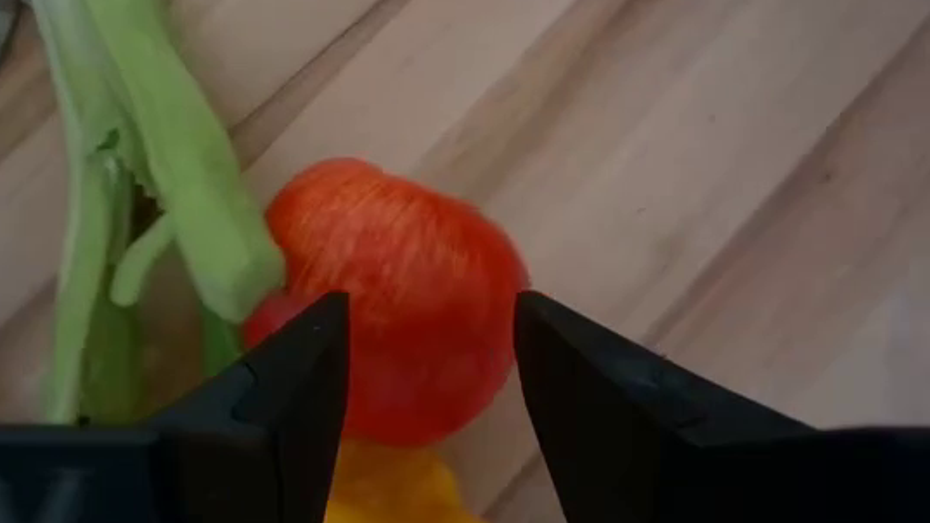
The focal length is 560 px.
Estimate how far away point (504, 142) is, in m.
0.19
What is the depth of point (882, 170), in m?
0.18
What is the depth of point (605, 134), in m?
0.19
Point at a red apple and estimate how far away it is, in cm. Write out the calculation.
Pixel: (392, 321)
Endpoints: (361, 438), (410, 182)
Size in the image = √((410 − 361)² + (438 − 182)²) = 261 px
Actual size ≈ 6.2 cm
Distance = focal length × actual size ÷ size in the image = 560 × 6.2 ÷ 261 = 13.3 cm
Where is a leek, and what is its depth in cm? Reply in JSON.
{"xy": [130, 130], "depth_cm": 15.2}
